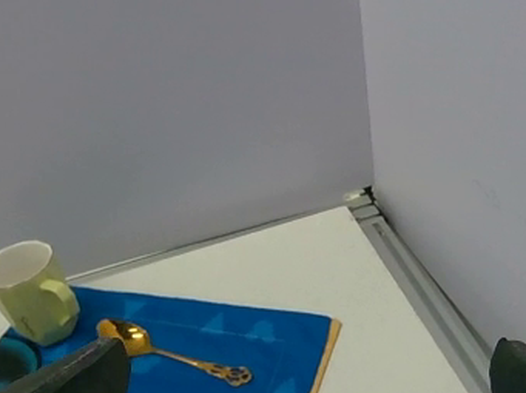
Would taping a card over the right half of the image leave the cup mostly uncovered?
Yes.
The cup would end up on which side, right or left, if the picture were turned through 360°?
Left.
